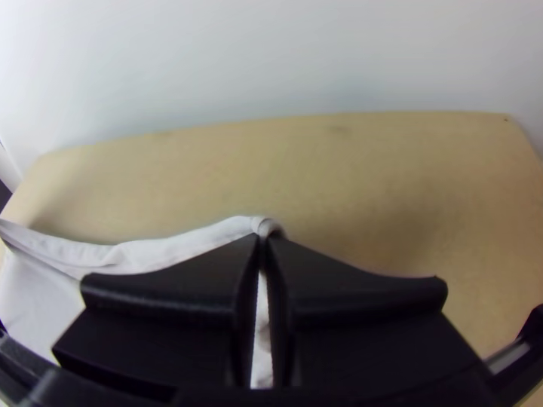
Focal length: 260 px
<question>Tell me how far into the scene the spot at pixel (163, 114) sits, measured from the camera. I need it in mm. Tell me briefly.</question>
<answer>438 mm, roughly.</answer>
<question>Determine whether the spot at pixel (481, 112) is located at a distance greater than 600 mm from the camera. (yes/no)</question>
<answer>no</answer>
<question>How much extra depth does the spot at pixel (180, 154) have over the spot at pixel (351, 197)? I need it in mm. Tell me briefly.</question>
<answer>118 mm farther.</answer>
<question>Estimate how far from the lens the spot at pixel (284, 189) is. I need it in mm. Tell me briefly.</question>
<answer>Somewhere near 290 mm.</answer>
